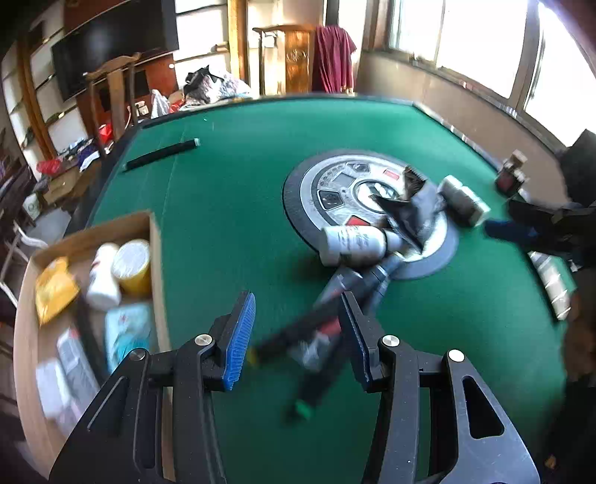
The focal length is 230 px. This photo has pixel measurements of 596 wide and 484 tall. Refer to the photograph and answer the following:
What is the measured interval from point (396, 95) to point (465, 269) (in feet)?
5.983

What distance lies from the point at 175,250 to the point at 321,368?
0.176 meters

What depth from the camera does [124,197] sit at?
26.5cm

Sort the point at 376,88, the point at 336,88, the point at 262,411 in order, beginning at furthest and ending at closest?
the point at 376,88 > the point at 336,88 > the point at 262,411

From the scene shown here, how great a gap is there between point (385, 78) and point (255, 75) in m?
1.114

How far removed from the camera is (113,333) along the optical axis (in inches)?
5.03

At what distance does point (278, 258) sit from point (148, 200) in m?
0.201

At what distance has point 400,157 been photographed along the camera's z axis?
0.340m

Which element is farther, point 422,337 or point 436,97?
point 436,97

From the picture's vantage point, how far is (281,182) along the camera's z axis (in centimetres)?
28.0

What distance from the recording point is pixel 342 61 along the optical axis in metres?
0.892

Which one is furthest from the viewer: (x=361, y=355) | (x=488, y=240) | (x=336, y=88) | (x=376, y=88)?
(x=376, y=88)

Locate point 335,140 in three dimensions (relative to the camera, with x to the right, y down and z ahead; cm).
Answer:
(6.8, -17.6, 35.9)

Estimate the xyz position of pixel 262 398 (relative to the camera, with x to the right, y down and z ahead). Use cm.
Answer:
(-2.3, 11.0, 13.6)

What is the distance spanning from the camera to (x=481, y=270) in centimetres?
20.5

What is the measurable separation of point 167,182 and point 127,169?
0.126 m

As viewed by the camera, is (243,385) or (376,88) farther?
(376,88)

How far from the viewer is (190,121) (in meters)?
0.425

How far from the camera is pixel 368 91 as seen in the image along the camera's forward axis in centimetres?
162.7

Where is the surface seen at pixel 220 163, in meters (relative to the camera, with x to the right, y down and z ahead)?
(-0.108, -0.118, 0.308)

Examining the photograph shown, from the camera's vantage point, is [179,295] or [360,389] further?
[179,295]

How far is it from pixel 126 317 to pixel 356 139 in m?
0.411

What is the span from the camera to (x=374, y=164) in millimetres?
316
